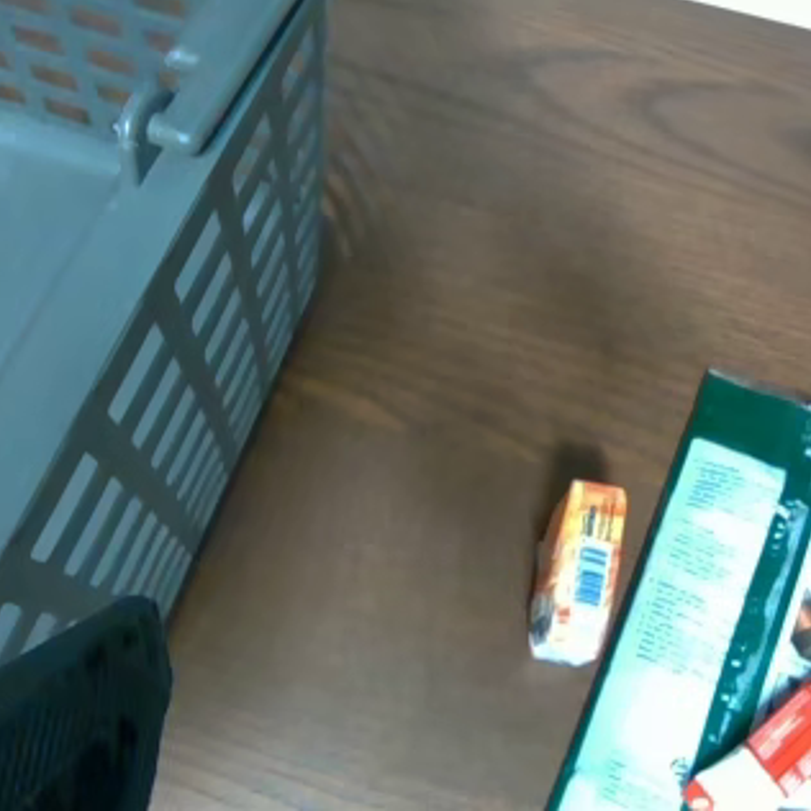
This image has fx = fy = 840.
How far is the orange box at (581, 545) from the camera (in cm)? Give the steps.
Actual span ≈ 7.7 cm
Opposite edges: (563, 660), (592, 483)
Span in the image = √((592 - 563)² + (660 - 483)²) = 179 px
Depth = focal length × actual span / span in the image = 840 × 7.7 / 179 = 36.1 cm
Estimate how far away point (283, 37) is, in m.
0.220
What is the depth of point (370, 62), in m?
0.527
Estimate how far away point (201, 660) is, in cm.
37.8
